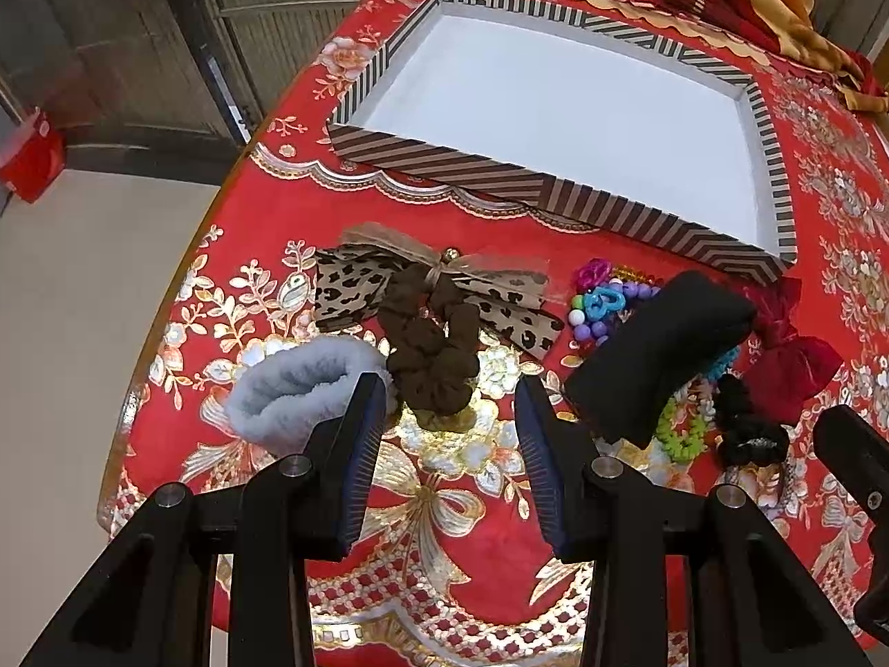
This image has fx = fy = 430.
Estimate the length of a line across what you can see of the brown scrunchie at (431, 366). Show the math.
True size ≈ 4.6 cm
Edge pixels: (388, 339), (478, 339)
Apparent size = 478 - 388 = 90 px
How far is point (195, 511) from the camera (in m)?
0.066
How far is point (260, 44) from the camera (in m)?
0.958
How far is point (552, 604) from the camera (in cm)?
17.2
